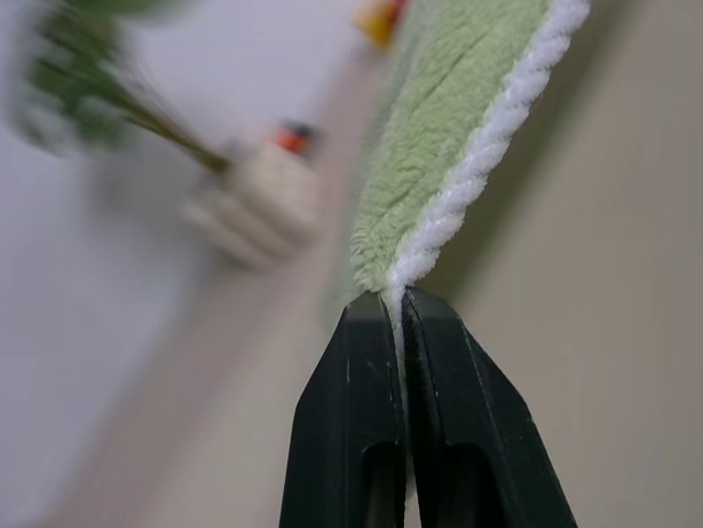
the towel at pixel column 442, row 139/pixel column 263, row 226 farther from lens ... pixel column 263, row 226
lens-to-pixel column 416, row 187 distance ... 0.097 metres
pixel column 545, row 44 depth estimate ... 0.101 metres
pixel column 453, row 39 → the towel at pixel column 442, row 139 length ... 0.029 metres
distance camera to pixel column 453, row 39 ... 0.109 metres
camera-to-pixel column 432, row 401 distance ... 0.065 metres
